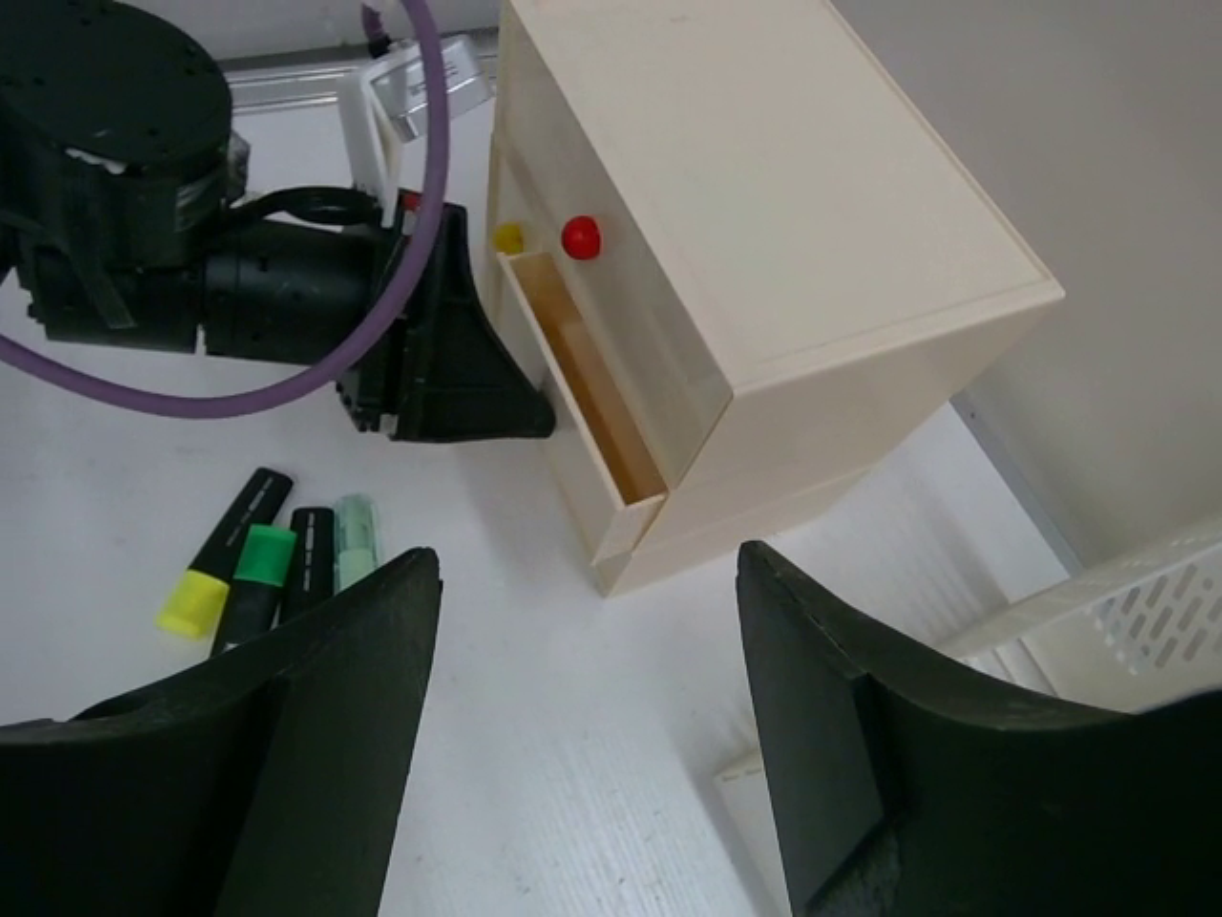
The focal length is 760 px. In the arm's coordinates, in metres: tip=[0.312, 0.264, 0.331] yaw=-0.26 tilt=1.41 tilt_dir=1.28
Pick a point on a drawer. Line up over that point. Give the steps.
Drawer: at (604, 469)
Going straight down, the gripper lands at: (479, 780)
Error right in the image ≈ 0.034 m
Error up in the image ≈ 0.109 m
Image right, in the arm's axes = (cos(yaw), sin(yaw)) = (cos(-0.26), sin(-0.26)) = (0.966, -0.257)
Image up, in the arm's axes = (-sin(yaw), cos(yaw)) = (0.257, 0.966)
Move = error right × image right + error up × image up = 0.034 × (0.966, -0.257) + 0.109 × (0.257, 0.966) = (0.061, 0.097) m
Target = tip + move = (0.312, 0.264) + (0.061, 0.097) = (0.373, 0.361) m
Length of the move = √(0.061² + 0.097²) = 0.115 m
Already lined up (within 0.02 m)? 0.115 ≥ 0.02, so no
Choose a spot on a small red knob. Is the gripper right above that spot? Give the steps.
Small red knob: at (579, 237)
Going straight down, the gripper lands at: (479, 780)
Error right in the image ≈ 0.011 m
Error up in the image ≈ 0.190 m
Image right, in the arm's axes = (cos(yaw), sin(yaw)) = (cos(-0.26), sin(-0.26)) = (0.966, -0.257)
Image up, in the arm's axes = (-sin(yaw), cos(yaw)) = (0.257, 0.966)
Move = error right × image right + error up × image up = 0.011 × (0.966, -0.257) + 0.190 × (0.257, 0.966) = (0.059, 0.181) m
Target = tip + move = (0.312, 0.264) + (0.059, 0.181) = (0.371, 0.445) m
Length of the move = √(0.059² + 0.181²) = 0.190 m
Lined up (within 0.02 m)? 0.190 ≥ 0.02, so no
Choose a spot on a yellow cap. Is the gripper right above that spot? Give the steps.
Yellow cap: at (193, 610)
Going straight down, the gripper lands at: (479, 780)
Error right in the image ≈ -0.162 m
Error up in the image ≈ 0.078 m
Image right, in the arm's axes = (cos(yaw), sin(yaw)) = (cos(-0.26), sin(-0.26)) = (0.966, -0.257)
Image up, in the arm's axes = (-sin(yaw), cos(yaw)) = (0.257, 0.966)
Move = error right × image right + error up × image up = -0.162 × (0.966, -0.257) + 0.078 × (0.257, 0.966) = (-0.136, 0.117) m
Target = tip + move = (0.312, 0.264) + (-0.136, 0.117) = (0.176, 0.381) m
Length of the move = √((-0.136)² + 0.117²) = 0.179 m
Lined up (within 0.02 m)? 0.179 ≥ 0.02, so no
